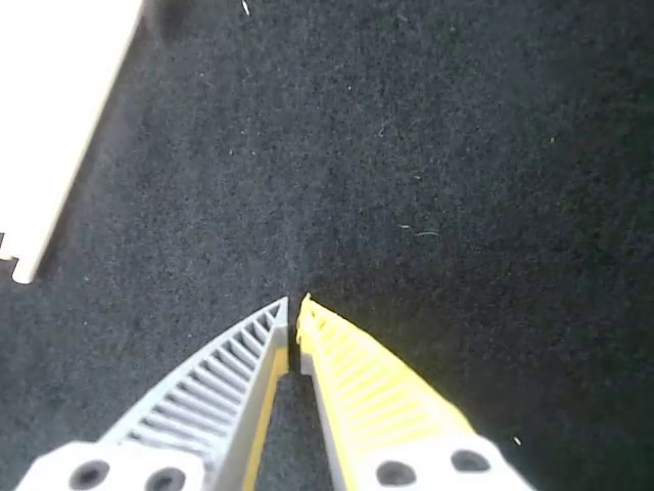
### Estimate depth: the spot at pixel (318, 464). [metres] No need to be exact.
Close to 0.13 m.

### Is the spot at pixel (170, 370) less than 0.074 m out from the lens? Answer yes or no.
No.

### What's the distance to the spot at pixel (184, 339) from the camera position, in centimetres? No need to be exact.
The camera is 14 cm from the spot at pixel (184, 339).

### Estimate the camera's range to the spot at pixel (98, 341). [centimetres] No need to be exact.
It's 15 cm away.

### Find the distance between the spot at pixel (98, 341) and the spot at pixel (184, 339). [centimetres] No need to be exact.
Around 3 cm.

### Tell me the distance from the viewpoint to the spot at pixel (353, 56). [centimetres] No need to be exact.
It's 14 cm away.

